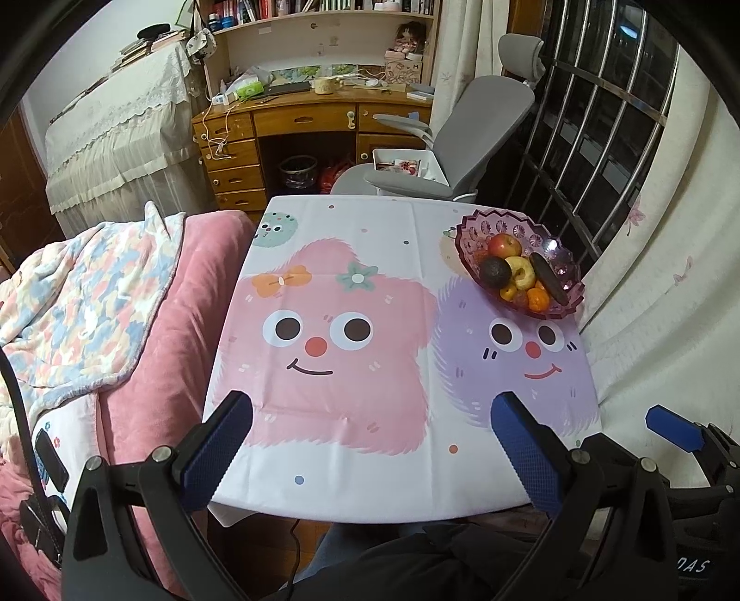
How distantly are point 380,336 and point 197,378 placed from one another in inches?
18.80

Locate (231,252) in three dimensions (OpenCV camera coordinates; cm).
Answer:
(-40.8, -18.2, 76.5)

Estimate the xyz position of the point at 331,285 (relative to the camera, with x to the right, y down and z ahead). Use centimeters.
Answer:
(-6.5, -5.1, 49.8)

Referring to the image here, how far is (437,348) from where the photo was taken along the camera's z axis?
1.434 ft

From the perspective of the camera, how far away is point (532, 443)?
76 mm

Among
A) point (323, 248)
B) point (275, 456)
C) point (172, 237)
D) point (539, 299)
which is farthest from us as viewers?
point (172, 237)

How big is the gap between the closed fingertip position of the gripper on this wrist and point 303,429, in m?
0.280

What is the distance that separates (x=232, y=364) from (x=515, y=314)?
49.7 cm

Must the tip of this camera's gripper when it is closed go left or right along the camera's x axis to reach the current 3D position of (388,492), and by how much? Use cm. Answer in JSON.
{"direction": "right", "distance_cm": 2.7}

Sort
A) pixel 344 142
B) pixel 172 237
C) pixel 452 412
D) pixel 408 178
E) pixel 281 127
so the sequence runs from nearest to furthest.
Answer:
pixel 452 412, pixel 408 178, pixel 172 237, pixel 281 127, pixel 344 142

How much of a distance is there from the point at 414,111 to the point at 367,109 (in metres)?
0.208

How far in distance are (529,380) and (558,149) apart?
2.319ft

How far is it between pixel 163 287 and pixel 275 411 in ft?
1.822

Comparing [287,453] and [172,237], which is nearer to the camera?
[287,453]

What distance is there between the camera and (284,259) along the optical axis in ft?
1.738

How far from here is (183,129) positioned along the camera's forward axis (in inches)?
40.39

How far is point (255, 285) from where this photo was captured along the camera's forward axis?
19.46 inches

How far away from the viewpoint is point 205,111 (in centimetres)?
101.6

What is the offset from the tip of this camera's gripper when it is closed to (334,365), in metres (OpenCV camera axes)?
(-0.051, 0.042, 0.287)

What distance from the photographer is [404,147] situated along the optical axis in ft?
3.893

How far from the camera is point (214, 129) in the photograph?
1.027 m

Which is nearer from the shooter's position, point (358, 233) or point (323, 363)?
point (323, 363)

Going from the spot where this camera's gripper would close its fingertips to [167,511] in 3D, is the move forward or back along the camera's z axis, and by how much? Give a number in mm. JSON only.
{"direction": "back", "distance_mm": 86}

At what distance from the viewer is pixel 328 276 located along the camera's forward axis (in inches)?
20.01

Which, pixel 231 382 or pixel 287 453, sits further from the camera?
pixel 231 382

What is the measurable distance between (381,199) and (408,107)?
0.748 metres

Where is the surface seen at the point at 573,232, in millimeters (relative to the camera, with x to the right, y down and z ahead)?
(551, -219, 597)
